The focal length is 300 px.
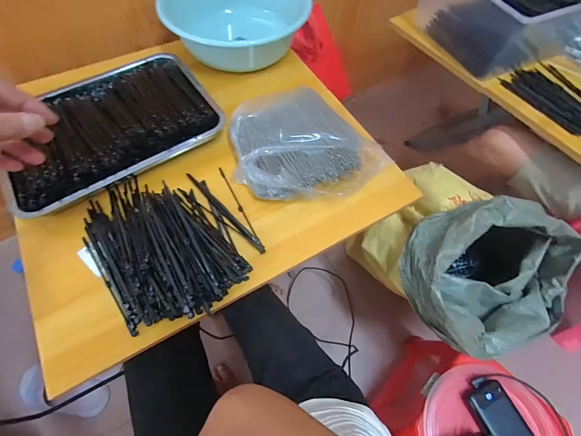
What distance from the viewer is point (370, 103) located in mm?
1331

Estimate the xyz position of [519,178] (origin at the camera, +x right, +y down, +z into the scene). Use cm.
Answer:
(52.6, -9.1, 68.9)

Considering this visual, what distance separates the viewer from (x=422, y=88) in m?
1.21

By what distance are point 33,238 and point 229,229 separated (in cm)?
28.4

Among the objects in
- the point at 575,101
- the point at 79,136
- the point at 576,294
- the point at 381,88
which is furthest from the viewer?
the point at 381,88

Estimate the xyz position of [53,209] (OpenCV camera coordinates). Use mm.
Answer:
(-353, -13, 448)

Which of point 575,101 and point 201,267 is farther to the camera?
point 575,101

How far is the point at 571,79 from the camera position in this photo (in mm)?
638

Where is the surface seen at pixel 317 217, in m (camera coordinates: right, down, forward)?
(0.045, -0.001, 0.507)

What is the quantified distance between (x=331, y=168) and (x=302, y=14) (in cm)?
36.0

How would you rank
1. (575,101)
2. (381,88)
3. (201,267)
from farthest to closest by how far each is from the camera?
(381,88) → (575,101) → (201,267)

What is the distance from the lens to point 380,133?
1.36 meters

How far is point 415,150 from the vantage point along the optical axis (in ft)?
3.62

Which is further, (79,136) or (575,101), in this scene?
(575,101)

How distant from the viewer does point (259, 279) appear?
0.44m

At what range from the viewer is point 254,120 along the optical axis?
52.9cm

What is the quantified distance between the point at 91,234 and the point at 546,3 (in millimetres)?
982

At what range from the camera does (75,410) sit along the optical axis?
0.76 metres

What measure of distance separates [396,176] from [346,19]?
75.7 centimetres

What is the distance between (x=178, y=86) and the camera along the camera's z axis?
55.4 centimetres

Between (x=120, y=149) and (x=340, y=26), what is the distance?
34.48 inches

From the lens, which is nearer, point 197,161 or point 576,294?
point 197,161

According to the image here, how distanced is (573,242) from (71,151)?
919 millimetres
